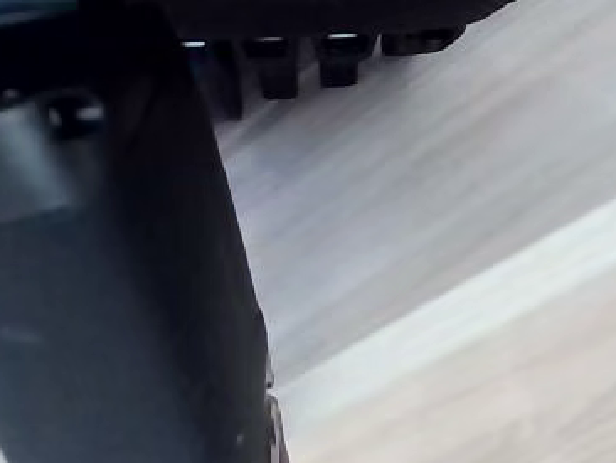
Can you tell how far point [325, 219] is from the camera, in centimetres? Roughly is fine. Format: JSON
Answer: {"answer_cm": 14}
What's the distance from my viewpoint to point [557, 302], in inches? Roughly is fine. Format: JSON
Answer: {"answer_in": 4}
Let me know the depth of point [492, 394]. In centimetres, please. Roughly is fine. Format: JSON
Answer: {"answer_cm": 13}
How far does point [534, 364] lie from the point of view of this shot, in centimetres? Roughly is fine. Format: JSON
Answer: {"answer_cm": 12}
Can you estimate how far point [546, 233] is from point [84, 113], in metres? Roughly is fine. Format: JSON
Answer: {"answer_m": 0.08}
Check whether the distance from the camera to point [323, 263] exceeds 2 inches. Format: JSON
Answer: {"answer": true}
